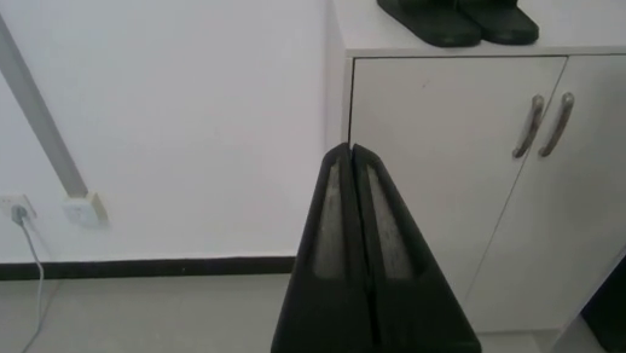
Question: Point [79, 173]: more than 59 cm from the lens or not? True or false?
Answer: true

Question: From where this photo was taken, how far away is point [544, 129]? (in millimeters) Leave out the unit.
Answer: 534

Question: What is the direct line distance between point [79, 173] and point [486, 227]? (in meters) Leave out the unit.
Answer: 0.876

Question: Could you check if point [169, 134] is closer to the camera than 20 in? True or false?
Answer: false

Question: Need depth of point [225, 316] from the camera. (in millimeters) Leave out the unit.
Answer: 1058

